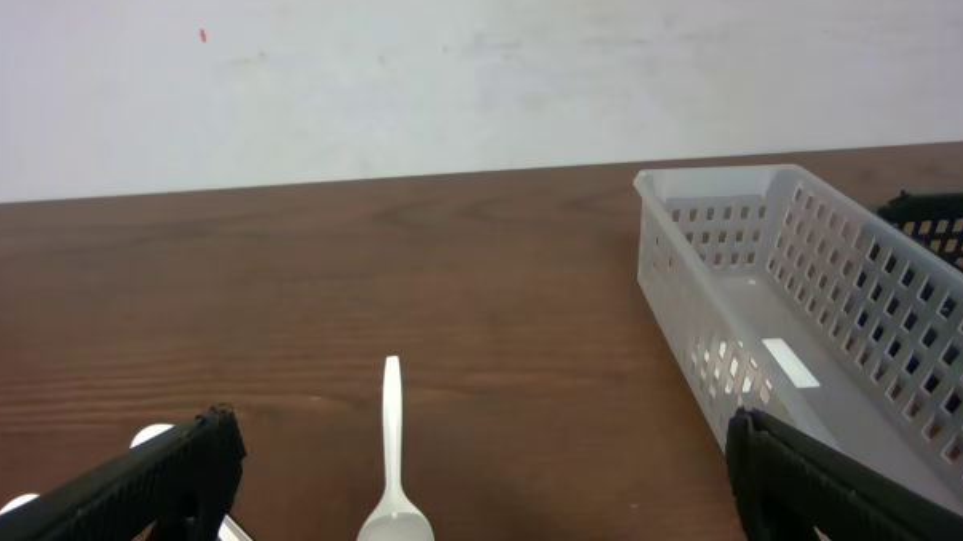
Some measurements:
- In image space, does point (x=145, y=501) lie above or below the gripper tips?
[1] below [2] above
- [1] below
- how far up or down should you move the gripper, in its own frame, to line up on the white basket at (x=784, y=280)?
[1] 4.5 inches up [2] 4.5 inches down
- [2] 4.5 inches down
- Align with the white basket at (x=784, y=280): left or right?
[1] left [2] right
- [2] right
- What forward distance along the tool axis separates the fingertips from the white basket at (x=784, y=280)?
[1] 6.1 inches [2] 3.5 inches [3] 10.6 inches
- [3] 10.6 inches
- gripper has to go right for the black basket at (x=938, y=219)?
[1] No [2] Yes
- [2] Yes
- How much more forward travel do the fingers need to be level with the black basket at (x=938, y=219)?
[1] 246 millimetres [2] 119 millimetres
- [1] 246 millimetres
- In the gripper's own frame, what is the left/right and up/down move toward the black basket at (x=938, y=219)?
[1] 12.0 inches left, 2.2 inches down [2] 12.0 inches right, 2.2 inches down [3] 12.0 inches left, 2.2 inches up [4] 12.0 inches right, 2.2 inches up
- [2] 12.0 inches right, 2.2 inches down
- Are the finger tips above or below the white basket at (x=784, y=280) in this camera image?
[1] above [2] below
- [2] below
